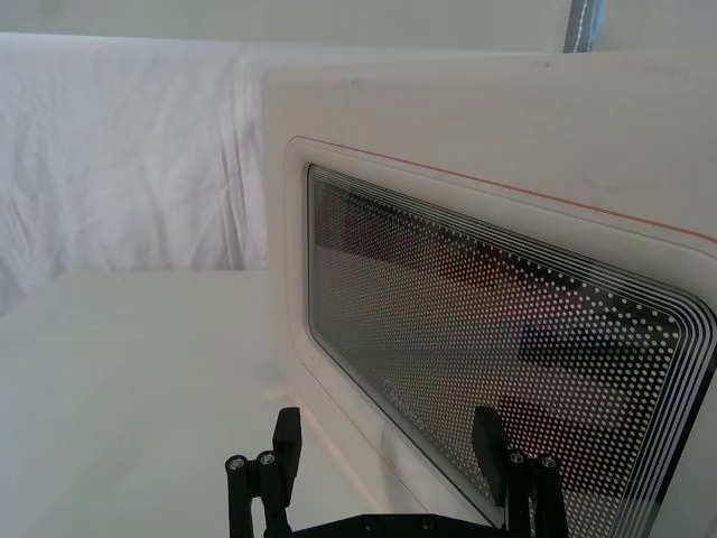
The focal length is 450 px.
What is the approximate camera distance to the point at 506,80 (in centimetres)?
15.1

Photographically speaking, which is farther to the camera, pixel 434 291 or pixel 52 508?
pixel 52 508

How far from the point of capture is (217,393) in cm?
39.2

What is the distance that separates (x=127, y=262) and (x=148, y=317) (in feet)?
0.71

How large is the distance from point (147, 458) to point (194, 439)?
0.03 meters

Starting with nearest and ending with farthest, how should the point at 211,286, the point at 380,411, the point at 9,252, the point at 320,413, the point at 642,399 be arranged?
the point at 642,399 → the point at 380,411 → the point at 320,413 → the point at 211,286 → the point at 9,252

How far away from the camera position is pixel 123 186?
643mm

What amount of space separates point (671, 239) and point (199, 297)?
1.727 feet

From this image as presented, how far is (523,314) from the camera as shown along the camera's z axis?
16.9cm

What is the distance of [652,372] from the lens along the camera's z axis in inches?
5.25

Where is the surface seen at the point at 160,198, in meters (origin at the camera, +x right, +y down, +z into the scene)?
(-0.298, -0.104, 0.655)

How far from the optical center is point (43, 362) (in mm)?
426

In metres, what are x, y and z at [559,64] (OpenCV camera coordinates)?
(0.061, -0.063, 0.135)

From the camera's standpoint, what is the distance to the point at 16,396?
38.3 centimetres

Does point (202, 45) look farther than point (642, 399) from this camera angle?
Yes

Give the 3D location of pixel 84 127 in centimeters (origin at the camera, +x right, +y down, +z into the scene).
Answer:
(-38.4, -19.7, 61.0)

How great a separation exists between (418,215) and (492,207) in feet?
0.14

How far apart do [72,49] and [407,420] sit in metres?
0.64

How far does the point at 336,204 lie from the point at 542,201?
0.14 m

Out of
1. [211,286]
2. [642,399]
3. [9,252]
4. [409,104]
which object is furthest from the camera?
[9,252]

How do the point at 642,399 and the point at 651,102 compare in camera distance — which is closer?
the point at 651,102

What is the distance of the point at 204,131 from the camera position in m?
0.63

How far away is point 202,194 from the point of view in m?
0.66
